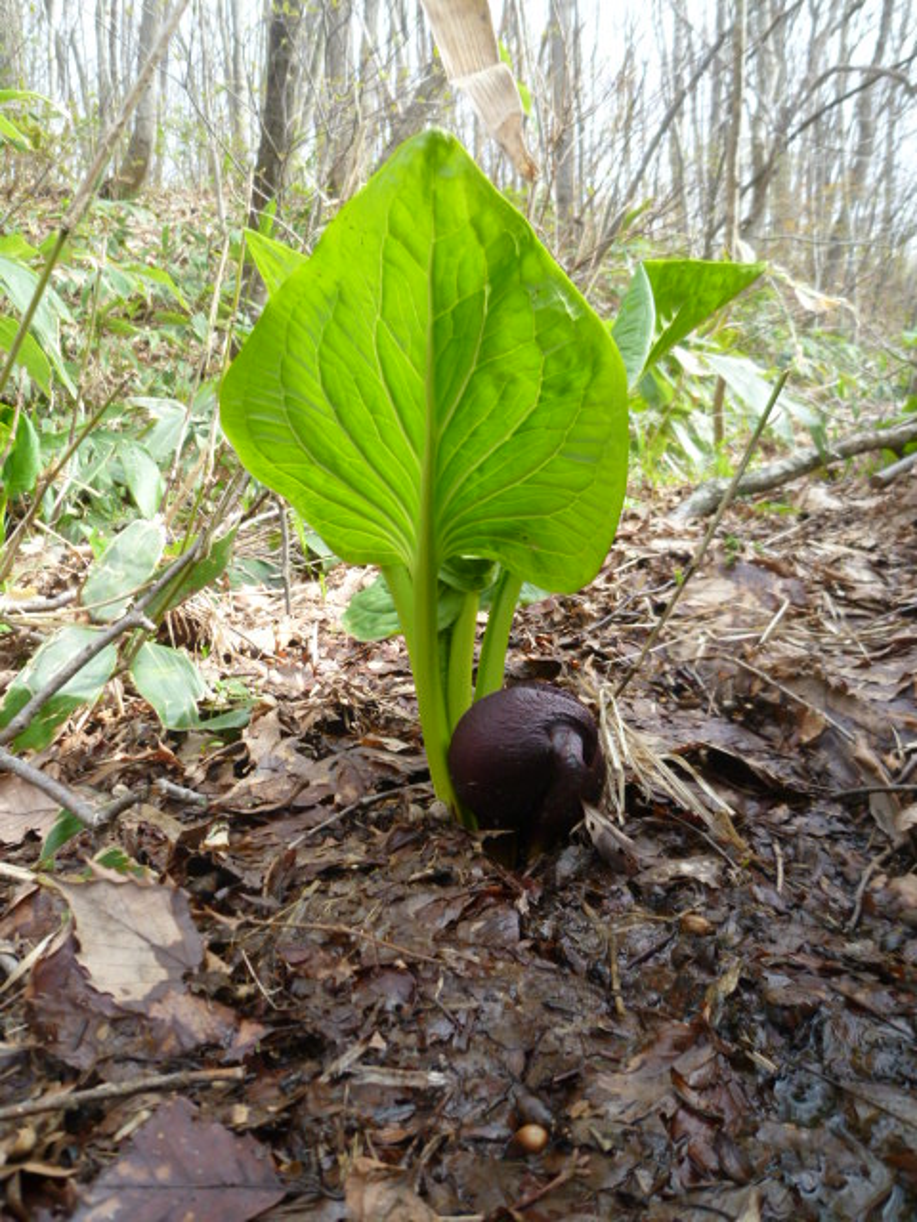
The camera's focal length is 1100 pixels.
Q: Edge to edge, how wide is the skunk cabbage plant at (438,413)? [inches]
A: 5.4 in.
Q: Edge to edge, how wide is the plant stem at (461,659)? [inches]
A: 0.4 in.
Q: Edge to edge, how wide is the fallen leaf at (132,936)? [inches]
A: 2.0 in.
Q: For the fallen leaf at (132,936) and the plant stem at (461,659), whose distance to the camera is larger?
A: The plant stem.
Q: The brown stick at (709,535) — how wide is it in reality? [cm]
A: 0.3 cm.
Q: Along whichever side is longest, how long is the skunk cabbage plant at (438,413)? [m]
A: 0.235 m.
